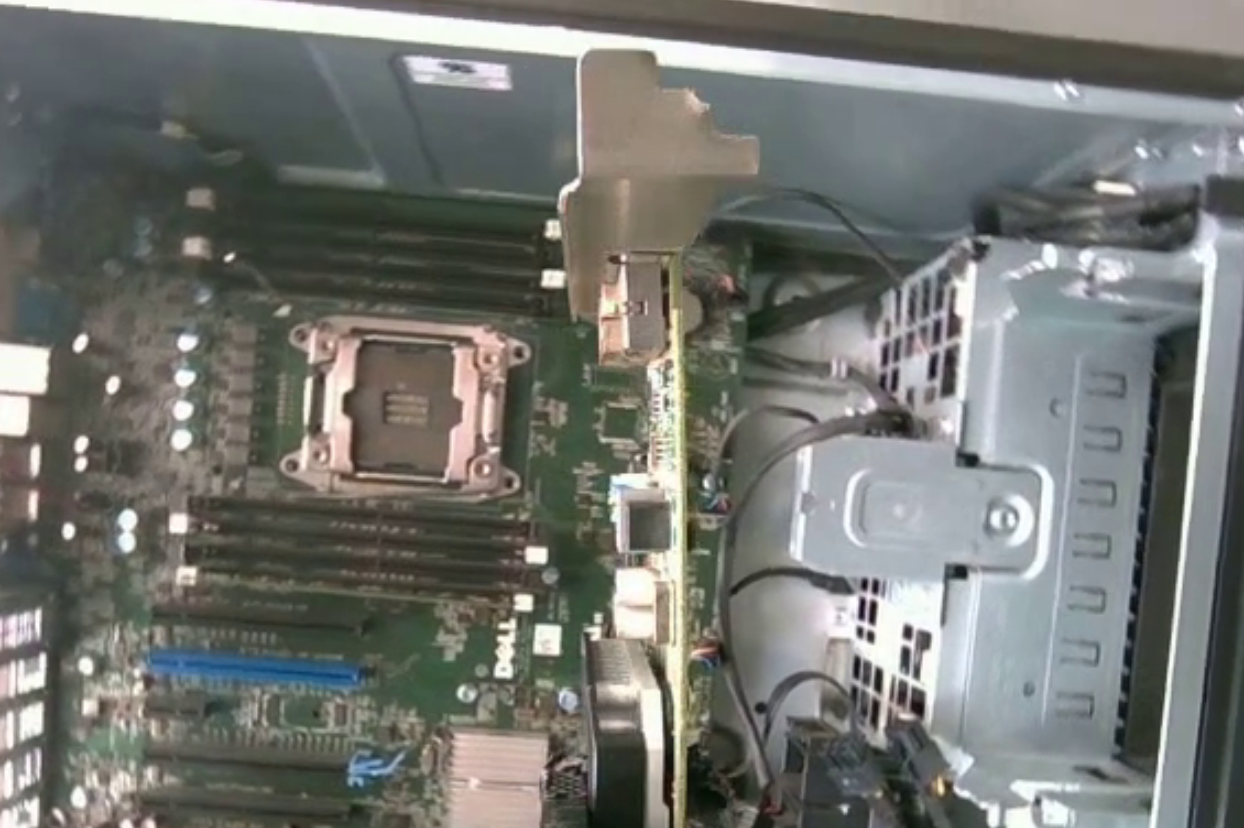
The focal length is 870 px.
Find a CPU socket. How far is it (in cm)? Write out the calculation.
Location: (406, 395)
Edges: (307, 402), (502, 416)
Apparent span = sqrt((502 - 307)^2 + (416 - 402)^2) = 196 px
Real span: about 8.3 cm
Depth = focal length * real span / apparent span = 870 * 8.3 / 196 = 36.8 cm
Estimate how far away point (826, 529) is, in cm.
30.0
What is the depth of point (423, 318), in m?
0.371
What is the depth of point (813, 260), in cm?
38.8
